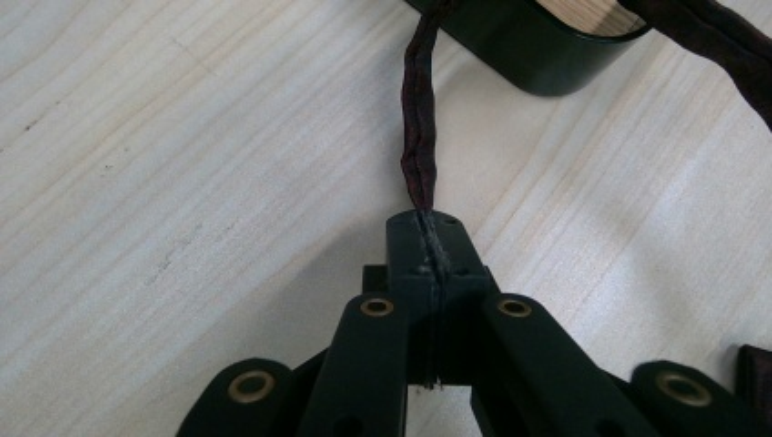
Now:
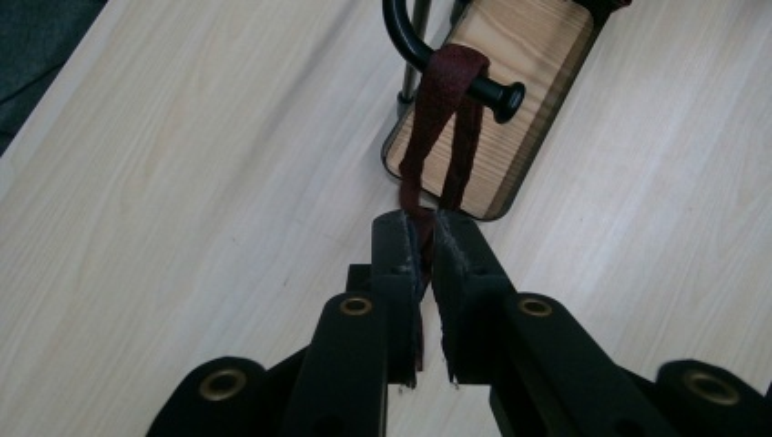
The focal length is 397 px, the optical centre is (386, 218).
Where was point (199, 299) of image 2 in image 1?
out of view
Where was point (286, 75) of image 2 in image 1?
out of view
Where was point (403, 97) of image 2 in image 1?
out of view
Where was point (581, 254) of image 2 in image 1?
[766, 212]
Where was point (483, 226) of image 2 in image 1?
[549, 103]
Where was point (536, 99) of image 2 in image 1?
out of view
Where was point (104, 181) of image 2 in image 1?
out of view
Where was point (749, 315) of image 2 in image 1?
out of view
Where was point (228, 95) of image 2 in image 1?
out of view
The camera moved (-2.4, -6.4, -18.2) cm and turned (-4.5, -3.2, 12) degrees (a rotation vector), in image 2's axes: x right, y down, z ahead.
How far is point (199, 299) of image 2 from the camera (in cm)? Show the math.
Match in image 1: out of view, so can't triangulate
Estimated depth ≈ 30.1 cm
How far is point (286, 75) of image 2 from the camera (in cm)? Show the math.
Match in image 1: out of view, so can't triangulate
Estimated depth ≈ 32.1 cm
